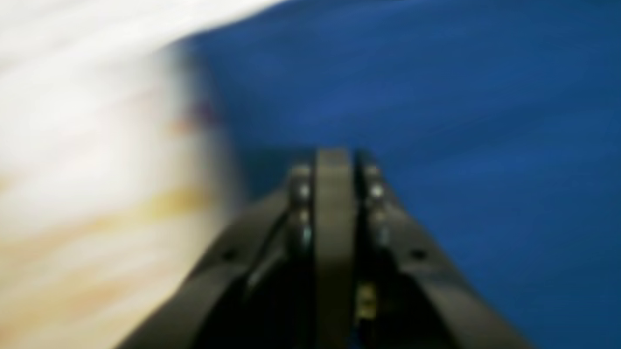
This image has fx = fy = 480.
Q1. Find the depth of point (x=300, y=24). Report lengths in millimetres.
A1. around 159 millimetres

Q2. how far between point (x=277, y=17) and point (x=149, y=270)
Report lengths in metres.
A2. around 0.091 metres

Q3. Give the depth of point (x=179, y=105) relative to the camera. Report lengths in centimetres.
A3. around 15.6 centimetres

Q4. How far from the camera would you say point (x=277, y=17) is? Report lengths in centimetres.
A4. around 16.0 centimetres

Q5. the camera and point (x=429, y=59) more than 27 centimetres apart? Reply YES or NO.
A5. NO

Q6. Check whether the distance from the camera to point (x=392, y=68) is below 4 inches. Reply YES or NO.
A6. NO

